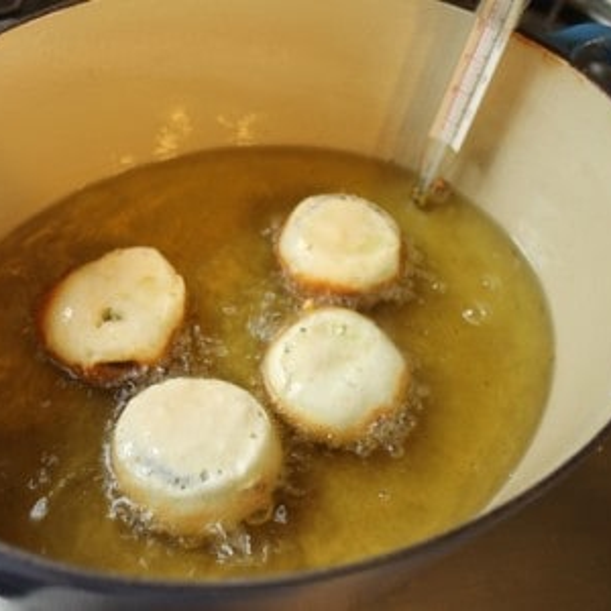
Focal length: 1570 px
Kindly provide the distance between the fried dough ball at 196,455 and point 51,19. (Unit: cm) 17.4
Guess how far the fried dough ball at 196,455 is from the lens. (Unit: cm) 51.9
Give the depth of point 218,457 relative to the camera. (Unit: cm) 51.9
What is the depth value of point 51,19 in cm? 57.5
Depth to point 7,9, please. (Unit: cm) 63.9
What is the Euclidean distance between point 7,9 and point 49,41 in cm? 6.6
